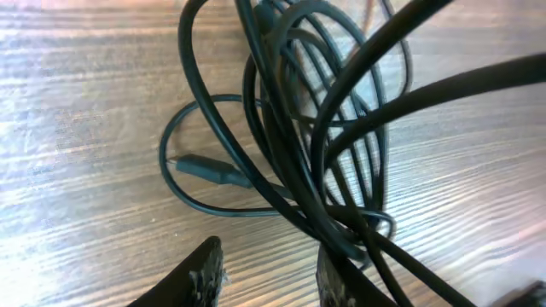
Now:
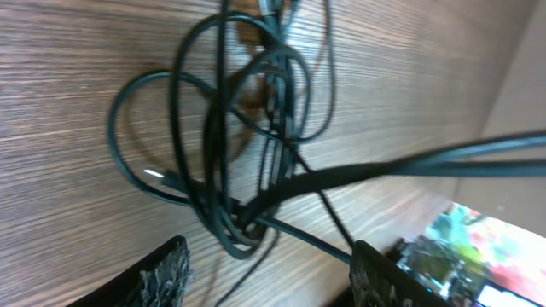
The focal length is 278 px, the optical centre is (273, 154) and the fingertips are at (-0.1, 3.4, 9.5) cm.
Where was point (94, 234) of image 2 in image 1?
[119, 245]
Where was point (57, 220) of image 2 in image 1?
[84, 230]
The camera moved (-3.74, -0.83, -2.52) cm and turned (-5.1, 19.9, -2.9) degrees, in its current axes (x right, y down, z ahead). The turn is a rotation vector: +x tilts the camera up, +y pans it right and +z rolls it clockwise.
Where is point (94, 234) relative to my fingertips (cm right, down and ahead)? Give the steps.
In image 1: (119, 245)
Lens distortion: small
Corrected for the turn = (119, 245) rotated by (5.1, -19.9, 2.9) degrees = (-43, 230)
Disparity in x = -43 − 94 = -137 px
Pixels from centre = -43 − 273 = -316 px
Depth = (focal length × move right − pixels from centre × move ahead) ÷ disparity = (278 × (-3.74) − (-316) × (-2.52)) ÷ (-137) = (-1039.72 − 796.32) ÷ (-137) = -1836.04 ÷ (-137) = 13.4 cm
Right of the camera ≈ -8.8 cm
Down from the camera ≈ 3.9 cm
From the fingertips = (right, down, depth) − fingertips = (-8.8, 3.9, 13.4) − (-0.1, 3.4, 9.5) = (-8.7, 0.5, 3.9) cm
Is that point where the fingertips would close? no
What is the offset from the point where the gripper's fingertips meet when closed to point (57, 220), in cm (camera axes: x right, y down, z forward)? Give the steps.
In image 1: (84, 230)
Lens distortion: small
Corrected for the turn = (84, 230) rotated by (5.1, -19.9, 2.9) degrees = (-108, 213)
Disparity in x = -108 − 57 = -165 px
Pixels from centre = -108 − 273 = -381 px
Depth = (focal length × move right − pixels from centre × move ahead) ÷ disparity = (278 × (-3.74) − (-381) × (-2.52)) ÷ (-165) = (-1039.72 − 960.12) ÷ (-165) = -1999.84 ÷ (-165) = 12.1 cm
Right of the camera = (x − centre x) × depth ÷ focal length = (57 − 273) × 12.1 ÷ 278 = -9.4 cm
Down from the camera = (y − centre y) × depth ÷ focal length = (220 − 154) × 12.1 ÷ 278 = 2.9 cm
From the fingertips = (right, down, depth) − fingertips = (-9.4, 2.9, 12.1) − (-0.1, 3.4, 9.5) = (-9.3, -0.5, 2.6) cm
Is that point where the fingertips would close? no
